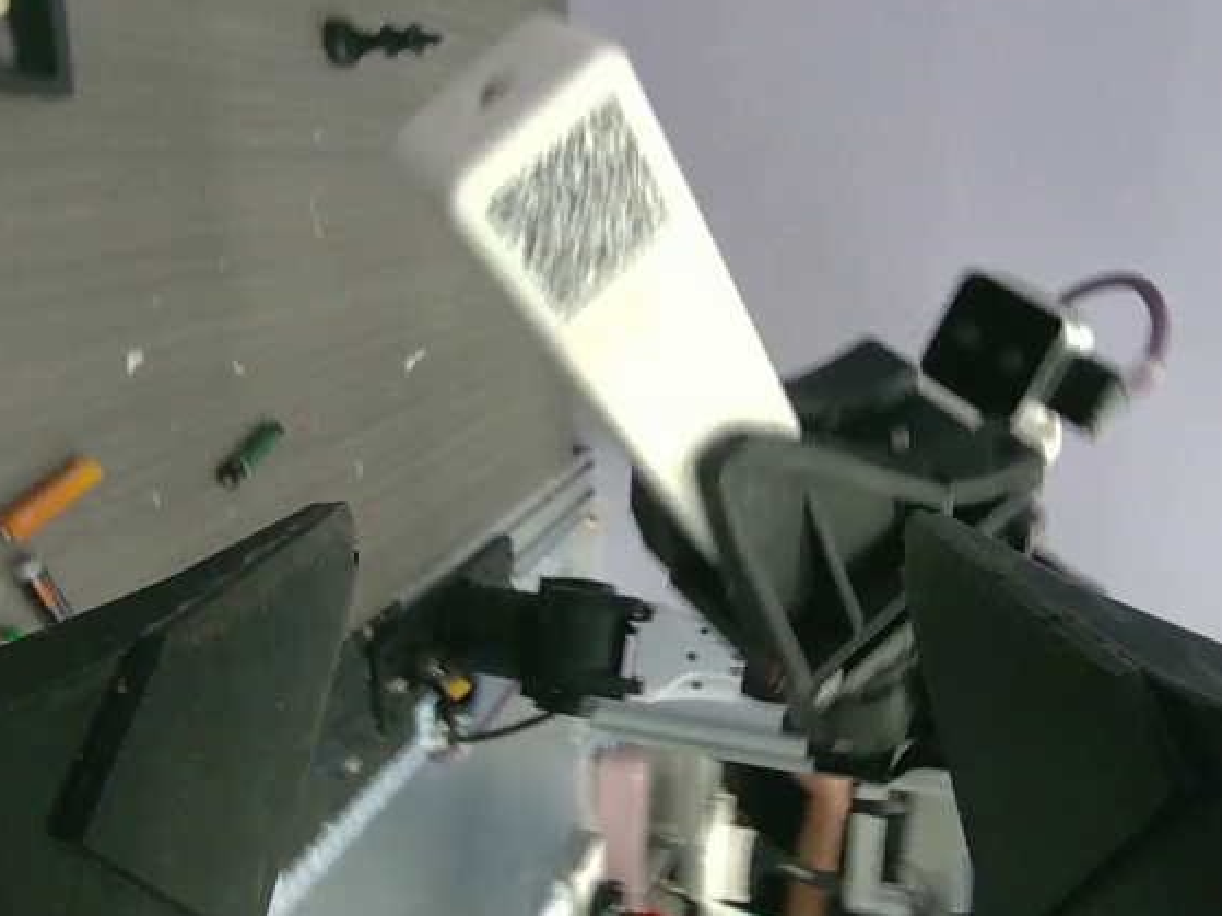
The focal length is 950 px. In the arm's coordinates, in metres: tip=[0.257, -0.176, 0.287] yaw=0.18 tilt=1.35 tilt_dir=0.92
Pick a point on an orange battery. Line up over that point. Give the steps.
Orange battery: pixel (53, 495)
Where the gripper would land: left of the picture
Offset right in the picture ~ 0.133 m
Offset up in the picture ~ -0.052 m
Picture right, in the arm's axes = (cos(yaw), sin(yaw)) = (cos(0.18), sin(0.18)) = (0.984, 0.179)
Picture up, in the arm's axes = (-sin(yaw), cos(yaw)) = (-0.179, 0.984)
Move = offset right * picture right + offset up * picture up = 0.133 * (0.984, 0.179) + (-0.052) * (-0.179, 0.984) = (0.140, -0.027) m
Goal = tip + move = (0.257, -0.176) + (0.140, -0.027) = (0.397, -0.203) m
Distance to move = sqrt(0.140**2 + (-0.027)**2) = 0.143 m
Lined up before the move (within 0.02 m)? 0.143 >= 0.02, so no
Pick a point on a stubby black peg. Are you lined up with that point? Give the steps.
Stubby black peg: pixel (394, 40)
Where the gripper would land: left of the picture
Offset right in the picture ~ 0.333 m
Offset up in the picture ~ 0.152 m
Picture right, in the arm's axes = (cos(yaw), sin(yaw)) = (cos(0.18), sin(0.18)) = (0.984, 0.179)
Picture up, in the arm's axes = (-sin(yaw), cos(yaw)) = (-0.179, 0.984)
Move = offset right * picture right + offset up * picture up = 0.333 * (0.984, 0.179) + 0.152 * (-0.179, 0.984) = (0.300, 0.209) m
Goal = tip + move = (0.257, -0.176) + (0.300, 0.209) = (0.557, 0.033) m
Distance to move = sqrt(0.300**2 + 0.209**2) = 0.366 m
Lined up (within 0.02 m)? 0.366 >= 0.02, so no
